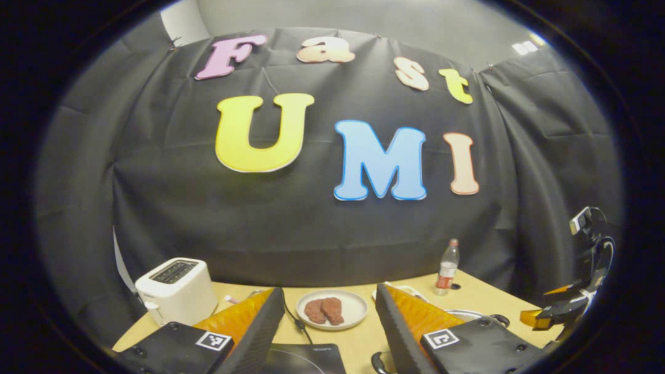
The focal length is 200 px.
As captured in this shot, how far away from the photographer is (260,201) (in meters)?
0.623

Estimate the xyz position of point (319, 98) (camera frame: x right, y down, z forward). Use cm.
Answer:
(-4.6, -39.2, 69.7)

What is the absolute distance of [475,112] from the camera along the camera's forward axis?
0.838 meters

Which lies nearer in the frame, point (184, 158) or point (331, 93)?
point (184, 158)

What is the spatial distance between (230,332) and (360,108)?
0.802 m

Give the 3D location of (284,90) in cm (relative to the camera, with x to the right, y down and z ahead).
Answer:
(-18.4, -44.0, 68.3)

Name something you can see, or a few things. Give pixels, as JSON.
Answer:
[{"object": "pot handle", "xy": [381, 364]}]

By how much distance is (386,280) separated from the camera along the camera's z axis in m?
0.703

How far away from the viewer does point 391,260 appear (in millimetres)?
703

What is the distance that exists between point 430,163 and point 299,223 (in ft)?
1.902

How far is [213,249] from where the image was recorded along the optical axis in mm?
588

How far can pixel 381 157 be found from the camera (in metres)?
0.705

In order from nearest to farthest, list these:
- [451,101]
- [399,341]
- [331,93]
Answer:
[399,341]
[331,93]
[451,101]

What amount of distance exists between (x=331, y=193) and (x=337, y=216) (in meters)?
0.092

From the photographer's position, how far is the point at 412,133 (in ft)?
2.411

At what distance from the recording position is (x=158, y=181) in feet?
1.745

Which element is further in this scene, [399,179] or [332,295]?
[399,179]

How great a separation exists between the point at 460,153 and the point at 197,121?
44.65 inches
